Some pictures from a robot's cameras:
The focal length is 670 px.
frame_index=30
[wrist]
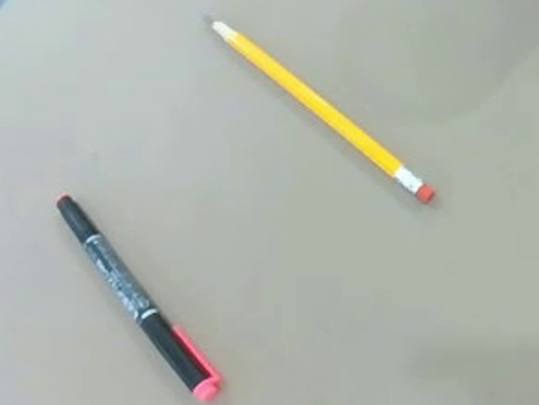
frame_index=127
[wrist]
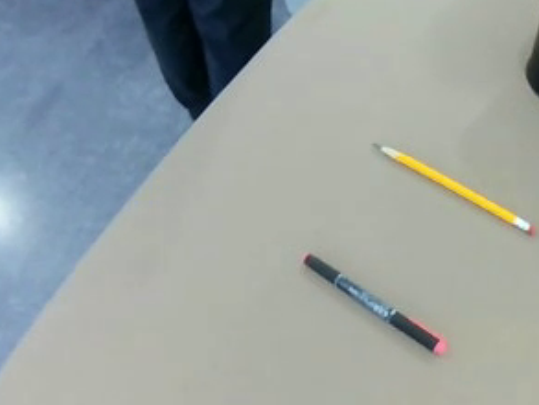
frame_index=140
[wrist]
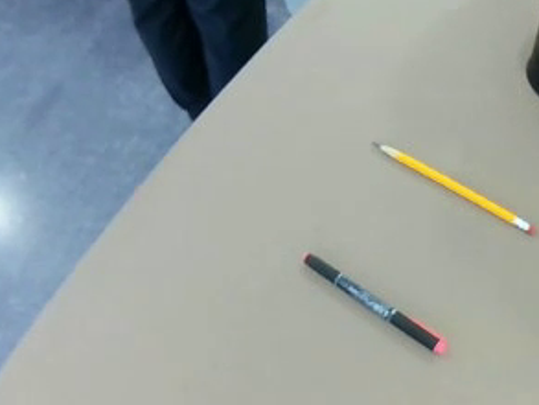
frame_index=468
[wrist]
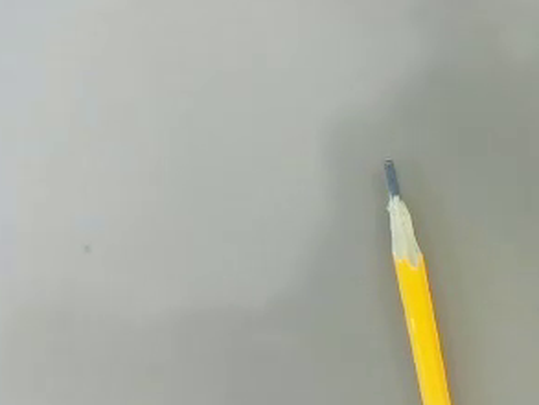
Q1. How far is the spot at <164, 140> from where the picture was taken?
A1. Approximately 0.180 meters.

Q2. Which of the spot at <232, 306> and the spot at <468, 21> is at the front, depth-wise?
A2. The spot at <468, 21>.

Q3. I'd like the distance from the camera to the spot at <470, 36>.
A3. Approximately 0.155 meters.

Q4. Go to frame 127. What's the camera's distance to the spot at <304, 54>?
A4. Approximately 0.645 meters.

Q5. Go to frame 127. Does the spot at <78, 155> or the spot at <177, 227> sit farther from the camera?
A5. The spot at <78, 155>.

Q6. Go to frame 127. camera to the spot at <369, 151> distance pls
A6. Approximately 0.583 meters.

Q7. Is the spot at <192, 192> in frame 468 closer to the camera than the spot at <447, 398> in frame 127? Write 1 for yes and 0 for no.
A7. 1

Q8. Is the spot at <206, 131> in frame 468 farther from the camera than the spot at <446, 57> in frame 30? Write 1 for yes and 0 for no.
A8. 0

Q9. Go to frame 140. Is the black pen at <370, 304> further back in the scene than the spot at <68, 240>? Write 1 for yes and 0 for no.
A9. 0

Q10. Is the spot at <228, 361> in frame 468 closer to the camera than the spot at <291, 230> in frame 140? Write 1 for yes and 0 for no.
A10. 1

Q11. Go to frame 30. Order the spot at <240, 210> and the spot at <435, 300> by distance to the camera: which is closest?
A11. The spot at <435, 300>.

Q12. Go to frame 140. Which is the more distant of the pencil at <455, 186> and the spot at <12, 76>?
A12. The spot at <12, 76>.

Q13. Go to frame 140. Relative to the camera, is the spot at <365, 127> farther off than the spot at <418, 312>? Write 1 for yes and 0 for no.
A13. 1

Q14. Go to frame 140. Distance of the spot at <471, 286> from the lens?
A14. Approximately 0.512 meters.

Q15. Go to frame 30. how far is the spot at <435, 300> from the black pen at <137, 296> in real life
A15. Approximately 0.138 meters.

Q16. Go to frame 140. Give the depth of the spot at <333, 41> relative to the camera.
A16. Approximately 0.647 meters.

